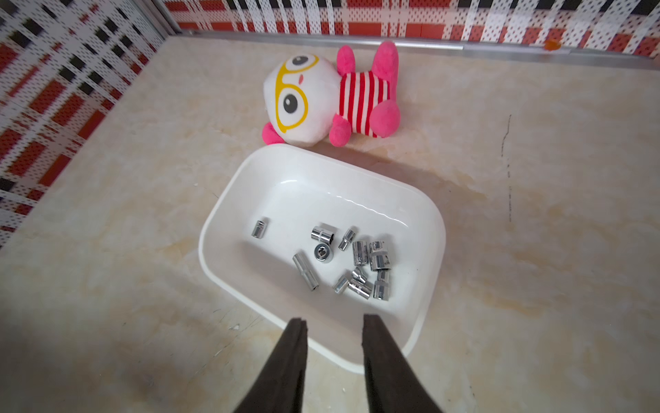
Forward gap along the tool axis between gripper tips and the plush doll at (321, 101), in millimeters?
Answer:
Roughly 262 mm
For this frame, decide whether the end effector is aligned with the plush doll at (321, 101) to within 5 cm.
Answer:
No
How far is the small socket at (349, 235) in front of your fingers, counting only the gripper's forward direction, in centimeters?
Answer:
Roughly 17.8 cm
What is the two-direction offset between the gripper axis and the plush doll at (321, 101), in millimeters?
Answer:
15 mm left, then 65 mm up
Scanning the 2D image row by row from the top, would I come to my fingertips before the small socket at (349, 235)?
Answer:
No
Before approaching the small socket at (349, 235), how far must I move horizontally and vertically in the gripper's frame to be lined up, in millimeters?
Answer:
21 mm right, then 74 mm down
